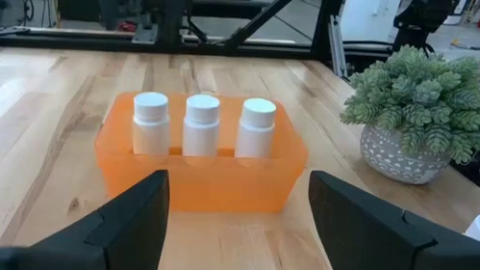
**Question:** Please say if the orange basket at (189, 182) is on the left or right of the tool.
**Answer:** left

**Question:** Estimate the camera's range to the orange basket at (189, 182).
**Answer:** approximately 27.4 centimetres

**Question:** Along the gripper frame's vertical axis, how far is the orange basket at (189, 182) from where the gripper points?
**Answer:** 8.2 centimetres down

